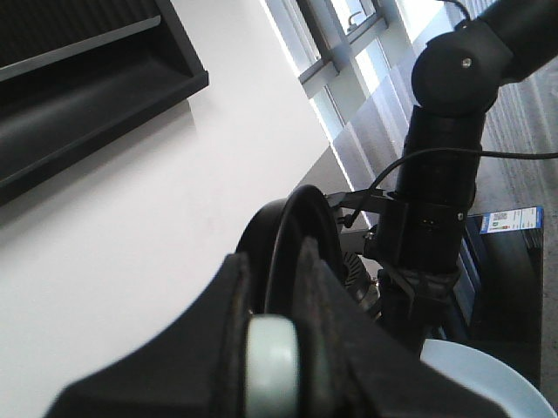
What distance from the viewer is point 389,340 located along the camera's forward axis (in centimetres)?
8.0

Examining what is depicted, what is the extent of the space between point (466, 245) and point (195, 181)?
467mm

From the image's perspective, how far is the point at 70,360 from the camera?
56.0 cm

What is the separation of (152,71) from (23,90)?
0.215m

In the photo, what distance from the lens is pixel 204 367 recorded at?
0.214ft

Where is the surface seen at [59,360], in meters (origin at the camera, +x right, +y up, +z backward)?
(-0.280, -0.219, -0.550)

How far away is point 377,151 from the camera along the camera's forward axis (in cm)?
99.9

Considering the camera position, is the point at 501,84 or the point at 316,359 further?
the point at 501,84

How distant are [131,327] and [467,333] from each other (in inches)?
18.08

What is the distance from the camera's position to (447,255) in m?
0.322

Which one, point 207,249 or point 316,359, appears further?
point 207,249

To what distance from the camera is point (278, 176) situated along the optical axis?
98.8 cm

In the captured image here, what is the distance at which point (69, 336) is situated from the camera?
56.4 cm

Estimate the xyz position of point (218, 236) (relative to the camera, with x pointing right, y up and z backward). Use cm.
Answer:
(-11.6, -8.8, -80.5)

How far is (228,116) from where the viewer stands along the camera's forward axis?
89.5 cm

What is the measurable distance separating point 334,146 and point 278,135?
223 mm

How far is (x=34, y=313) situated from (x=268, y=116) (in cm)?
63.9

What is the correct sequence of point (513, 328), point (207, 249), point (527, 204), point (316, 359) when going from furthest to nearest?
point (207, 249), point (527, 204), point (513, 328), point (316, 359)

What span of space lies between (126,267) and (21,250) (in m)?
0.149

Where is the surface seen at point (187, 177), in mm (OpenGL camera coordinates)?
(-166, 23, -774)

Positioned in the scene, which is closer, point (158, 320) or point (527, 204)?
point (527, 204)

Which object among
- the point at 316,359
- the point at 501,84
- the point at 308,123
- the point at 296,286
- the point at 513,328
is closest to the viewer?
the point at 316,359

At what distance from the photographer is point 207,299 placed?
0.314 feet
